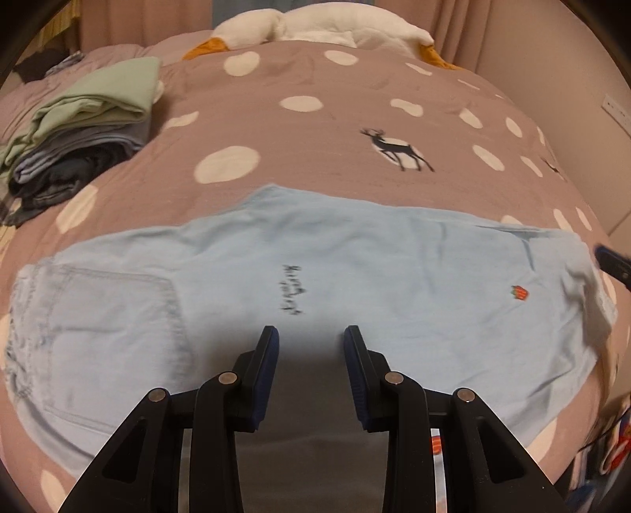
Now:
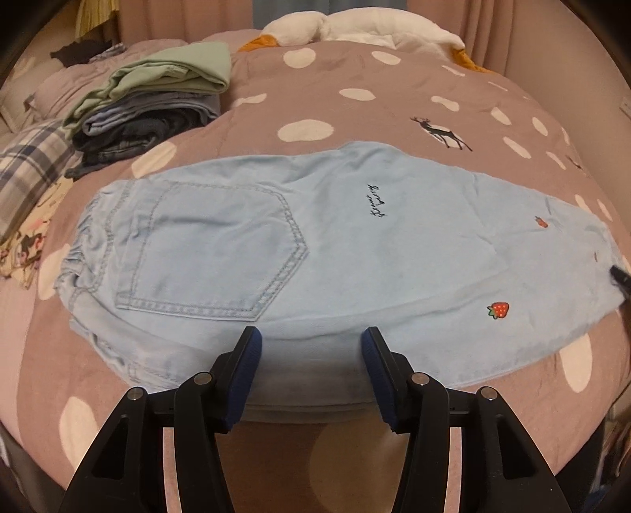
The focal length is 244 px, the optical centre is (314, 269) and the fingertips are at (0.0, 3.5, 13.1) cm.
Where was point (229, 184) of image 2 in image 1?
[120, 268]
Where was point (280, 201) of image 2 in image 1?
[166, 294]
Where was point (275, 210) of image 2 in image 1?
[156, 310]
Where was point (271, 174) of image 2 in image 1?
[163, 252]
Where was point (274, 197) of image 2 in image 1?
[157, 290]
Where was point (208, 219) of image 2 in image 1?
[94, 327]
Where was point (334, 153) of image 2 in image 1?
[238, 215]
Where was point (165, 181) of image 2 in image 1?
[64, 267]
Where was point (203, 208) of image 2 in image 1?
[89, 313]
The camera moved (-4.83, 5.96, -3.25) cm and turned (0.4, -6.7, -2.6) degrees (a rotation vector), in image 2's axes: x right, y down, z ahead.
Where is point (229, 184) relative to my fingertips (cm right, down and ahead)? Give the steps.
Match in image 1: (120, 268)
Lens distortion: too large to triangulate
Estimated depth ≈ 16.6 cm
Right of the camera ≈ -6.3 cm
Down from the camera ≈ -6.4 cm
Offset = (right, down, depth) - fingertips = (-6.3, -6.4, 16.6) - (0.0, 3.5, 13.1) = (-6.3, -9.9, 3.5) cm
Between the fingers? no
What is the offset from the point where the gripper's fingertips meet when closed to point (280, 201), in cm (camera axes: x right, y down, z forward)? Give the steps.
Match in image 1: (166, 294)
Lens distortion: noticeable, but triangulation still works here
Without the rotation = (166, 294) rotated by (-0.4, 6.7, 2.6) degrees = (202, 288)
Parallax in y = 288 - 201 = 87 px
Pixels from centre = 288 - 269 = 19 px
Depth = (focal length * move down - pixels from centre * move ahead) / parallax = (244 * 5.96 - 19 * (-3.25)) / 87 = (1454.24 - (-61.75)) / 87 = 1515.99 / 87 = 17.4 cm
Right of the camera ≈ -2.5 cm
Down from the camera ≈ -5.0 cm
Offset = (right, down, depth) - fingertips = (-2.5, -5.0, 17.4) - (0.0, 3.5, 13.1) = (-2.5, -8.5, 4.3) cm
Between the fingers? no
